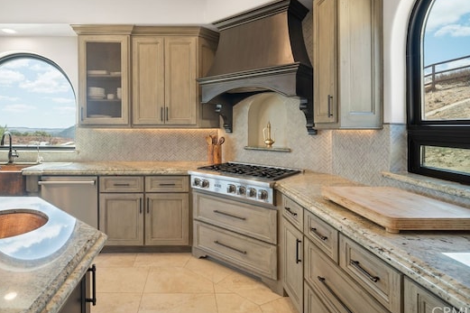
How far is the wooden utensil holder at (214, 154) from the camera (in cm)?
326.0
